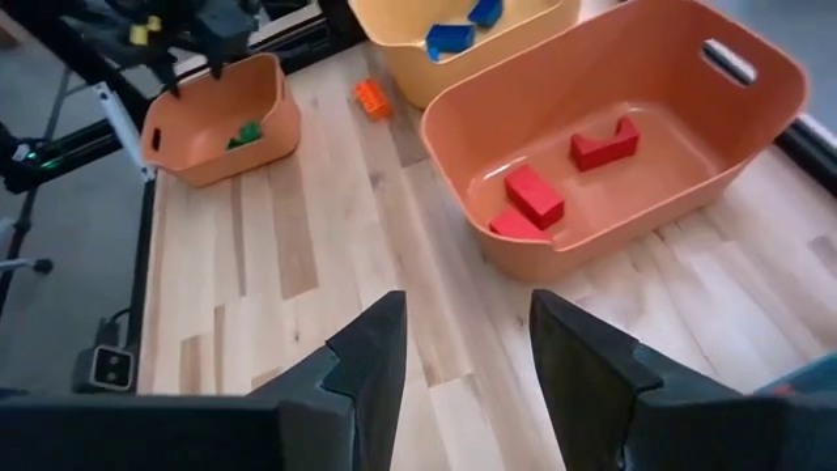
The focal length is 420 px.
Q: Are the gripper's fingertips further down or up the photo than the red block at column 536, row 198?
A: Down
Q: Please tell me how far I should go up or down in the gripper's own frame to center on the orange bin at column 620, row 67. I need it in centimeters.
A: 7.0 centimeters up
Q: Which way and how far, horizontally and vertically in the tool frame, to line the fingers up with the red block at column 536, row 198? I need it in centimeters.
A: 10.1 centimeters right / 5.2 centimeters down
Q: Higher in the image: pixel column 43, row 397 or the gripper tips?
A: The gripper tips
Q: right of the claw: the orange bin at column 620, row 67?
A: Yes
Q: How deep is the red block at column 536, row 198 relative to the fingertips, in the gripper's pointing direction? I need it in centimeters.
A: ~30.8 centimeters
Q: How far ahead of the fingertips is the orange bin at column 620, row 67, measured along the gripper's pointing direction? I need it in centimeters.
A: ~38.1 centimeters
